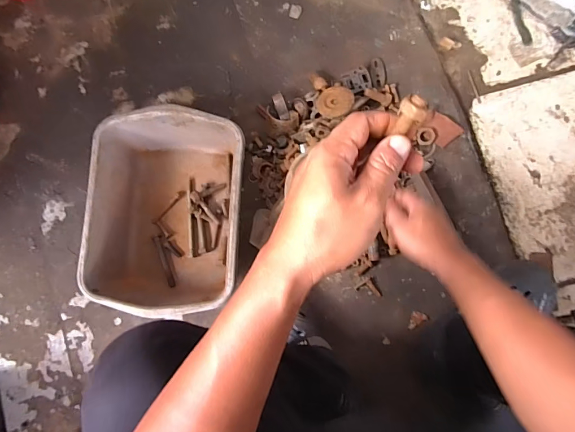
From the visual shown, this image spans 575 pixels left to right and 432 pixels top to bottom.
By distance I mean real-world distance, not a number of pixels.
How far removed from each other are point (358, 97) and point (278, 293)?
1.904 ft

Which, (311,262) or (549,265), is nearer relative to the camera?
(311,262)

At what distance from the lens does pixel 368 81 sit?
71.0cm

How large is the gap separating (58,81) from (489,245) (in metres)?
0.903

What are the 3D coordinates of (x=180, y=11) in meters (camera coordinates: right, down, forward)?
(-0.222, -0.426, 0.763)

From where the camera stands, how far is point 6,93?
0.752 meters

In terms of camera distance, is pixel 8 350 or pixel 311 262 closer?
pixel 311 262

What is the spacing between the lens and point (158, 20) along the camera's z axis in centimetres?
76.3

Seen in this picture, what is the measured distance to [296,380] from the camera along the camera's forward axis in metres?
0.498

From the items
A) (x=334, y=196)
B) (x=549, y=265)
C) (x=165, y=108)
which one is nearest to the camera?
(x=334, y=196)

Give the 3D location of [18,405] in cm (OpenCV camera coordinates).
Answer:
(-49.4, 34.7, 67.4)

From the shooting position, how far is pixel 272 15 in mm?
755

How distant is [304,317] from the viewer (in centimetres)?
63.7

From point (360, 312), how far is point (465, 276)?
0.310 meters

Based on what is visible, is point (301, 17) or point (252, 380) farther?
point (301, 17)

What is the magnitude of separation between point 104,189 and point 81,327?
27.6 cm

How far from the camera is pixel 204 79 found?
0.749 meters

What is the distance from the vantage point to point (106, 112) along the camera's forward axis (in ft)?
2.459

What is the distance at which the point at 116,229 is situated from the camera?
2.198 ft

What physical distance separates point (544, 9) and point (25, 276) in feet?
3.785

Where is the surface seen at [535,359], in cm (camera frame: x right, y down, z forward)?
(21.9, 12.6, 32.3)

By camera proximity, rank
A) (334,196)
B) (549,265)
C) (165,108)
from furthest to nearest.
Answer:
(549,265) > (165,108) > (334,196)

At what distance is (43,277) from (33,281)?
2.0cm
